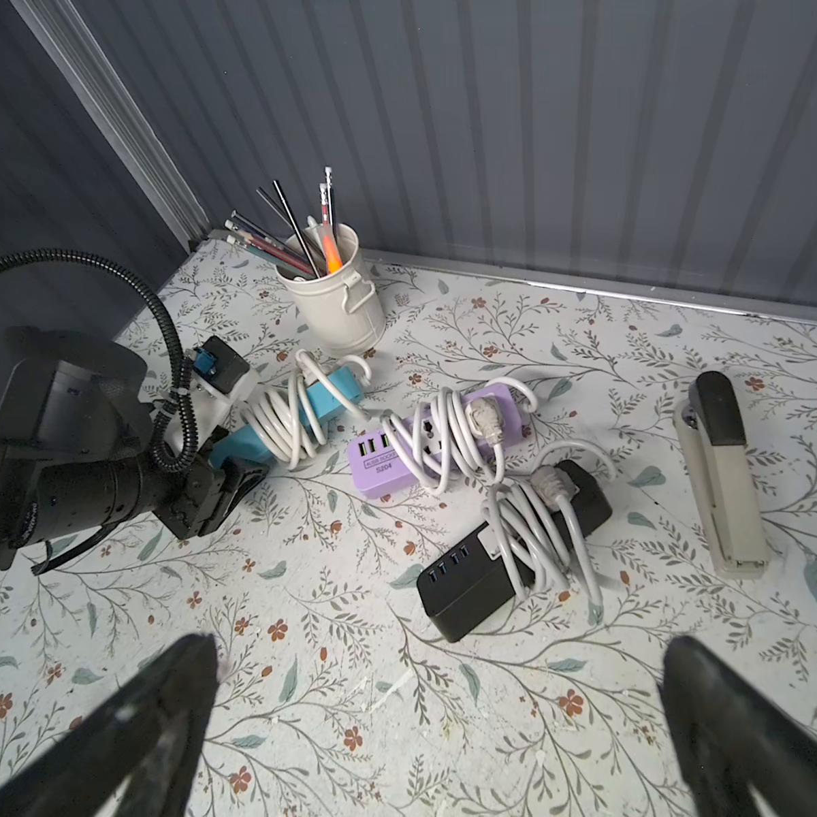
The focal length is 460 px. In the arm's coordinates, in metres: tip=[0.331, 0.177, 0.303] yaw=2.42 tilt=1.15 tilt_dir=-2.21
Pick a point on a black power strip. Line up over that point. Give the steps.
Black power strip: pixel (464, 588)
Where the gripper would land: (517, 755)
Gap right in the image ≈ -0.028 m
Gap up in the image ≈ 0.090 m
Image right, in the arm's axes = (cos(yaw), sin(yaw)) = (cos(2.42), sin(2.42)) = (-0.751, 0.661)
Image up, in the arm's axes = (-sin(yaw), cos(yaw)) = (-0.661, -0.751)
Move = gap right × image right + gap up × image up = -0.028 × (-0.751, 0.661) + 0.090 × (-0.661, -0.751) = (-0.038, -0.086) m
Target = tip + move = (0.331, 0.177) + (-0.038, -0.086) = (0.293, 0.091) m
Length of the move = √((-0.038)² + (-0.086)²) = 0.094 m
Already lined up (within 0.02 m)? 0.094 ≥ 0.02, so no
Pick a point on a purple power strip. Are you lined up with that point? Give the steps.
Purple power strip: pixel (382, 474)
Where the gripper would land: (517, 755)
Gap right in the image ≈ -0.099 m
Gap up in the image ≈ 0.187 m
Image right, in the arm's axes = (cos(yaw), sin(yaw)) = (cos(2.42), sin(2.42)) = (-0.751, 0.661)
Image up, in the arm's axes = (-sin(yaw), cos(yaw)) = (-0.661, -0.751)
Move = gap right × image right + gap up × image up = -0.099 × (-0.751, 0.661) + 0.187 × (-0.661, -0.751) = (-0.049, -0.206) m
Target = tip + move = (0.331, 0.177) + (-0.049, -0.206) = (0.282, -0.029) m
Length of the move = √((-0.049)² + (-0.206)²) = 0.212 m
Lined up (within 0.02 m)? 0.212 ≥ 0.02, so no
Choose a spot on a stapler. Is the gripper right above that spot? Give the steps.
Stapler: pixel (709, 423)
Where the gripper would land: (517, 755)
Gap right in the image ≈ 0.174 m
Gap up in the image ≈ 0.199 m
Image right, in the arm's axes = (cos(yaw), sin(yaw)) = (cos(2.42), sin(2.42)) = (-0.751, 0.661)
Image up, in the arm's axes = (-sin(yaw), cos(yaw)) = (-0.661, -0.751)
Move = gap right × image right + gap up × image up = 0.174 × (-0.751, 0.661) + 0.199 × (-0.661, -0.751) = (-0.262, -0.034) m
Target = tip + move = (0.331, 0.177) + (-0.262, -0.034) = (0.069, 0.143) m
Length of the move = √((-0.262)² + (-0.034)²) = 0.264 m
Lined up (within 0.02 m)? 0.264 ≥ 0.02, so no
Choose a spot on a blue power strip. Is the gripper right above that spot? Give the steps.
Blue power strip: pixel (242, 446)
Where the gripper would land: (517, 755)
Gap right in the image ≈ -0.237 m
Gap up in the image ≈ 0.219 m
Image right, in the arm's axes = (cos(yaw), sin(yaw)) = (cos(2.42), sin(2.42)) = (-0.751, 0.661)
Image up, in the arm's axes = (-sin(yaw), cos(yaw)) = (-0.661, -0.751)
Move = gap right × image right + gap up × image up = -0.237 × (-0.751, 0.661) + 0.219 × (-0.661, -0.751) = (0.033, -0.321) m
Target = tip + move = (0.331, 0.177) + (0.033, -0.321) = (0.364, -0.144) m
Length of the move = √(0.033² + (-0.321)²) = 0.323 m
Lined up (within 0.02 m)? 0.323 ≥ 0.02, so no
